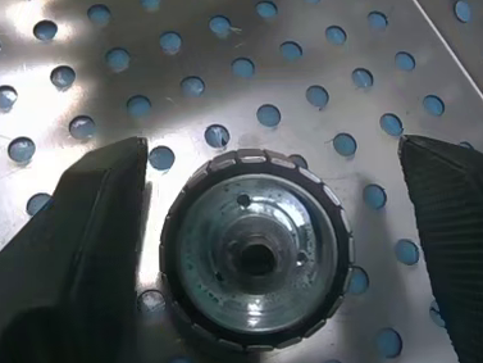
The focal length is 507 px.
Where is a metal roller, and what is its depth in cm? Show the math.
Pixel: (250, 249)
Edges: (173, 204), (339, 303)
Apparent size = √((339 - 173)² + (303 - 204)²) = 193 px
Physical size ≈ 3.6 cm
Depth = focal length × physical size / apparent size = 507 × 3.6 / 193 = 9.5 cm
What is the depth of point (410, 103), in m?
0.13
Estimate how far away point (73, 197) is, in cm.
8.1
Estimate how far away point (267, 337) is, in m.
0.09
